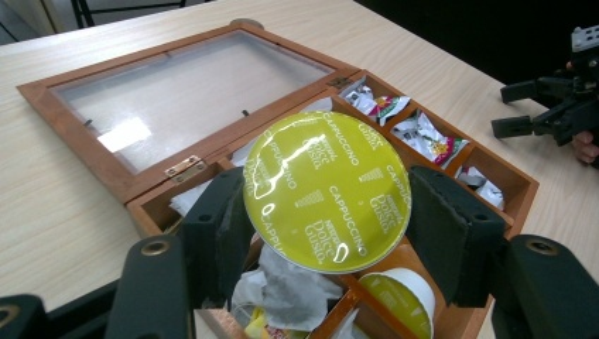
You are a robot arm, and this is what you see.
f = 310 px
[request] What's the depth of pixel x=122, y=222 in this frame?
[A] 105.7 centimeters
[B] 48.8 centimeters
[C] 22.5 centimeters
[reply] C
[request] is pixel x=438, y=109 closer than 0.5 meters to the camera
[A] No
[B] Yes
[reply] B
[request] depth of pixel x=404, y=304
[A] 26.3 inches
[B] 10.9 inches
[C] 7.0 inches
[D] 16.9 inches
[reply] C
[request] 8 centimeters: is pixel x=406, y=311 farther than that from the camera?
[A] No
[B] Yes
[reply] B
